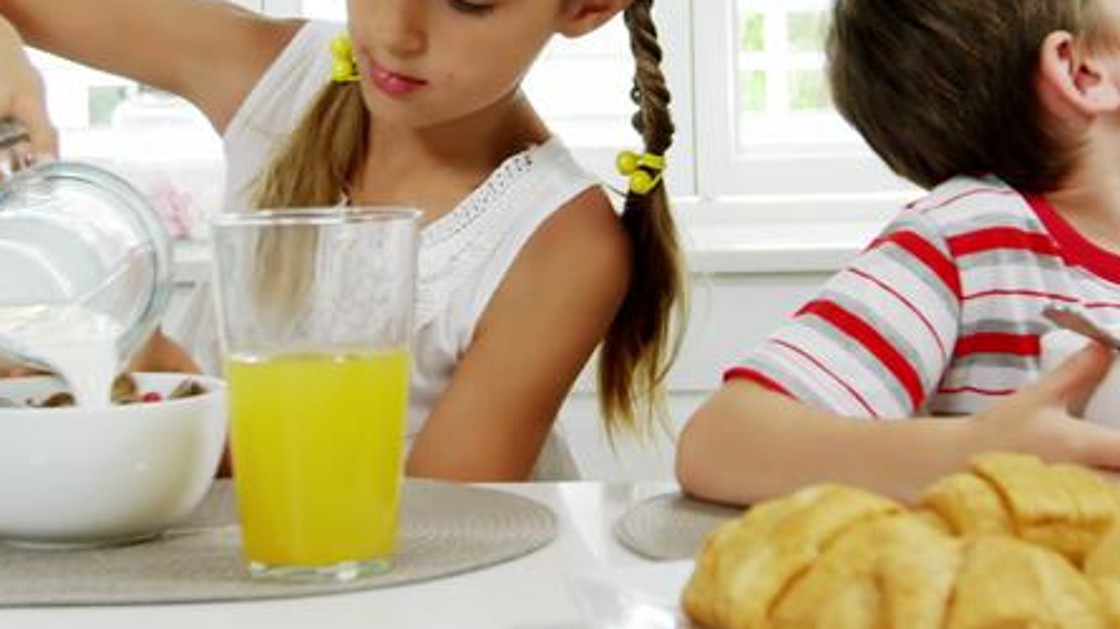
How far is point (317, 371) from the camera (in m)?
0.919
